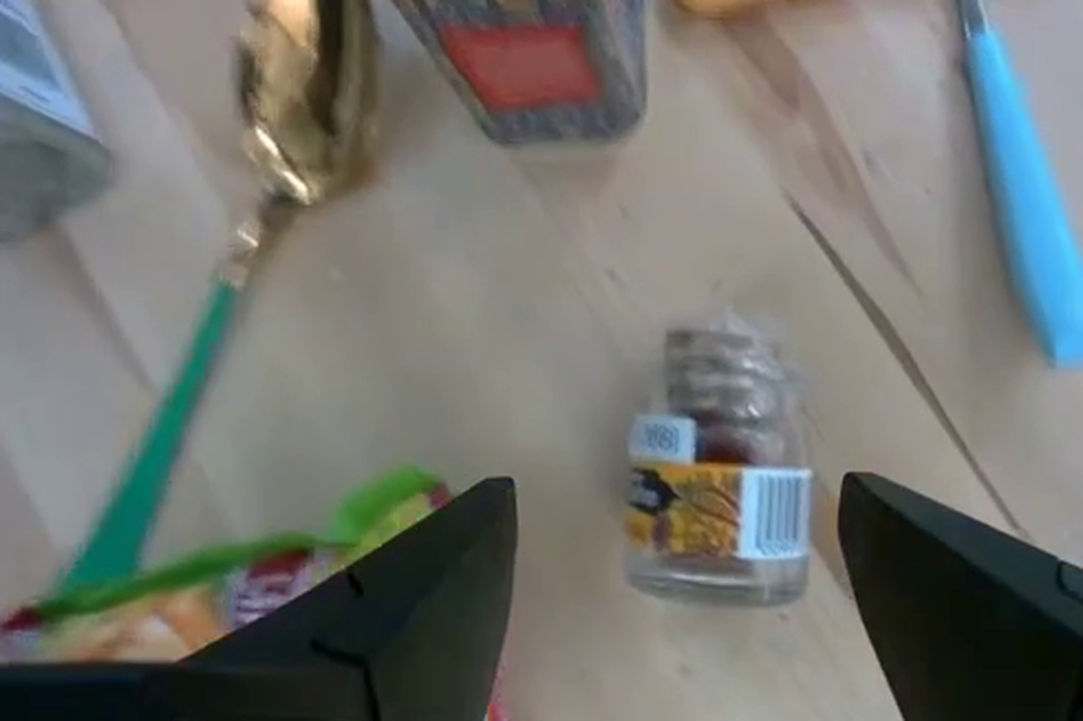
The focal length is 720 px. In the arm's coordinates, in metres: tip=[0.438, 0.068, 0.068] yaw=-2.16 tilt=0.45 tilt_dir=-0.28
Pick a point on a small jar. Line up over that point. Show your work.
Small jar: pixel (717, 497)
Where the gripper would land: (705, 498)
Error right in the picture ≈ 0.002 m
Error up in the picture ≈ 0.000 m
Picture right, in the arm's axes = (cos(yaw), sin(yaw)) = (cos(-2.16), sin(-2.16)) = (-0.556, -0.831)
Picture up, in the arm's axes = (-sin(yaw), cos(yaw)) = (0.831, -0.556)
Move = error right · picture right + error up · picture up = 0.002 · (-0.556, -0.831) + 0.000 · (0.831, -0.556) = (-0.001, -0.002) m
Goal = tip + move = (0.438, 0.068) + (-0.001, -0.002) = (0.437, 0.066) m
Distance to move = √((-0.001)² + (-0.002)²) = 0.002 m
Lined up to begin with (within 0.02 m)? 0.002 < 0.02, so yes
